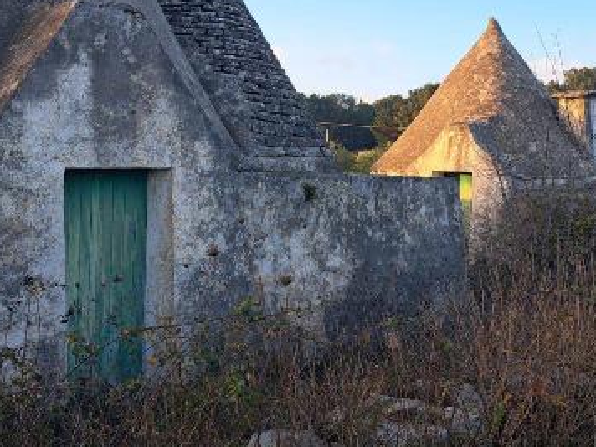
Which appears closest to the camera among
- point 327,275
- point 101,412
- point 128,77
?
point 101,412

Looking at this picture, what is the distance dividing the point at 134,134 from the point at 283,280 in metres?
1.46

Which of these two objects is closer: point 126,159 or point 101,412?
point 101,412

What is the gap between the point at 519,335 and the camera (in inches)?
236

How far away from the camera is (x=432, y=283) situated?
8264 mm

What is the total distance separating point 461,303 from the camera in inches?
316

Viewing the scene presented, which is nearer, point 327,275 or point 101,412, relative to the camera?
point 101,412

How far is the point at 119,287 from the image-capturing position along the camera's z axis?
618cm

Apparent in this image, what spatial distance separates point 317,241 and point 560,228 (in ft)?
12.9

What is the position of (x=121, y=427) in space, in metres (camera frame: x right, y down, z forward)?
(-0.91, 1.05, 4.41)

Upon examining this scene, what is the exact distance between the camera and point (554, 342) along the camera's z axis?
19.5ft

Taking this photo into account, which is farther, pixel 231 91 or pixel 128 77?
pixel 231 91

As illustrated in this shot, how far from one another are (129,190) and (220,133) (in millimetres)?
822

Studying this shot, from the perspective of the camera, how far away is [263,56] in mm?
8973

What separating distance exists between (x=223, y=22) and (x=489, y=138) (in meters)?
5.60

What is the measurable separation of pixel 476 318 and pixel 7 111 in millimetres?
3684

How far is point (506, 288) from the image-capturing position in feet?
28.2

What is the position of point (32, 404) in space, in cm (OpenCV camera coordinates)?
(-136, 92, 438)

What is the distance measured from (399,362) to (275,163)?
294 cm

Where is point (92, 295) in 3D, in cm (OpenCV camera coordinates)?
(-146, 51, 605)

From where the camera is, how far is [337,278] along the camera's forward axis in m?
7.35

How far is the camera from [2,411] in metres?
4.20

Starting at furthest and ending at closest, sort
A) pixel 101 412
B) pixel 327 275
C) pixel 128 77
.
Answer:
1. pixel 327 275
2. pixel 128 77
3. pixel 101 412
